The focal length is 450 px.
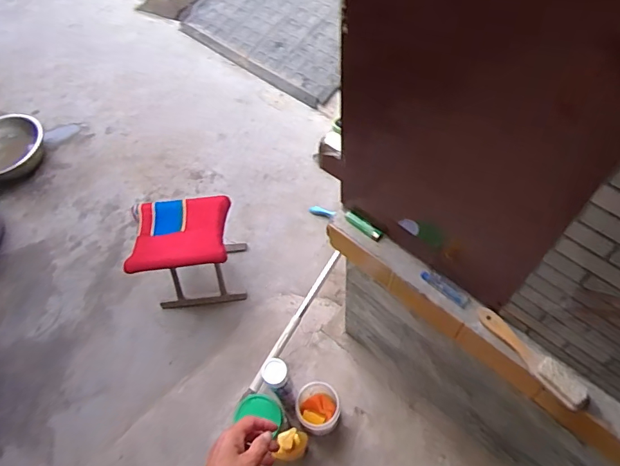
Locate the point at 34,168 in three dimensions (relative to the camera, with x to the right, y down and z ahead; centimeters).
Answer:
(-117.6, -27.6, 190.8)

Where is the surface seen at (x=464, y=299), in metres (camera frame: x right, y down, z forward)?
(0.262, 0.113, 0.758)

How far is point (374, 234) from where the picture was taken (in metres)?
0.826

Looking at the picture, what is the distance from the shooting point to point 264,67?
2.171 metres

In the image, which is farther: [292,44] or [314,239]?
[292,44]

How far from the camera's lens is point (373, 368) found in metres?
1.403

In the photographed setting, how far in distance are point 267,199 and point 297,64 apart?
764 millimetres

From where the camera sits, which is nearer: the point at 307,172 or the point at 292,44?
the point at 307,172

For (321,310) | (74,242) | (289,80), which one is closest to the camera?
(321,310)

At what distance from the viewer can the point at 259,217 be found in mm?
1774

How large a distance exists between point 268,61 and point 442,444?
179.8cm

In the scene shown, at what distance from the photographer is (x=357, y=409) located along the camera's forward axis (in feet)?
4.405

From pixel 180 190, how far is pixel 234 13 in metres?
1.106

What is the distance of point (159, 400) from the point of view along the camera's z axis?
4.707ft

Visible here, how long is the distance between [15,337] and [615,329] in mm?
1682

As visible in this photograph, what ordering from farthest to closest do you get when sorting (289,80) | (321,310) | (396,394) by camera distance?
(289,80) → (321,310) → (396,394)

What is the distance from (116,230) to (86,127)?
0.599m

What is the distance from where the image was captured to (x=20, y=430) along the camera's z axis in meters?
1.379

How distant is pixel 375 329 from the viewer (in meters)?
1.265

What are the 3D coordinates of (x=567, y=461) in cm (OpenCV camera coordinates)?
(56.9, 50.4, 98.9)

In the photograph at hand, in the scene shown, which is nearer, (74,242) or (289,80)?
(74,242)

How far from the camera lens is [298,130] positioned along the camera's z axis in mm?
1959

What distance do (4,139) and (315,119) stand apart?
4.493ft
